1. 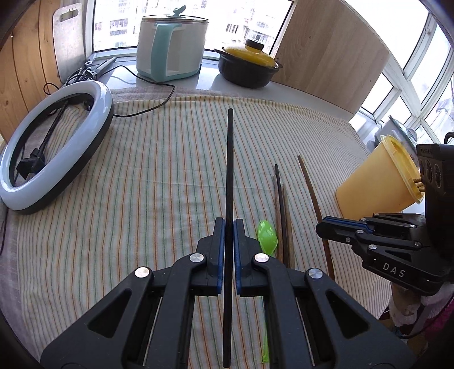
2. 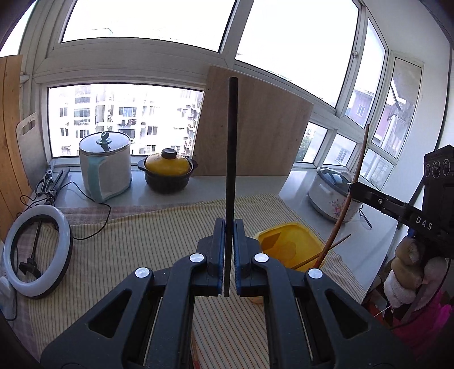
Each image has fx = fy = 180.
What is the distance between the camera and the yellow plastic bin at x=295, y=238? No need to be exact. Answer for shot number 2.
35 cm.
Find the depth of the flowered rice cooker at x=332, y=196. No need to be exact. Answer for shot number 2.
It's roughly 59 cm from the lens.
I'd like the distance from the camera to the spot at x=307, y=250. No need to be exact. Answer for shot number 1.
It's roughly 20 cm from the lens.
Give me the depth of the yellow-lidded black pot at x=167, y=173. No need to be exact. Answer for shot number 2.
Roughly 49 cm.
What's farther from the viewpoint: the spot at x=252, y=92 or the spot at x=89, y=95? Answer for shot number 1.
I think the spot at x=252, y=92.
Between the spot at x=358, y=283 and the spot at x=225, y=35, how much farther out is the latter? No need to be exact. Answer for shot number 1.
Something like 25 cm.
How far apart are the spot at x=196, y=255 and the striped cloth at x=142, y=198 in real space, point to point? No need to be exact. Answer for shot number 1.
Straight line: 13 cm.
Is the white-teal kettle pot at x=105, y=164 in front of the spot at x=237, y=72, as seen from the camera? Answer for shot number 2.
yes
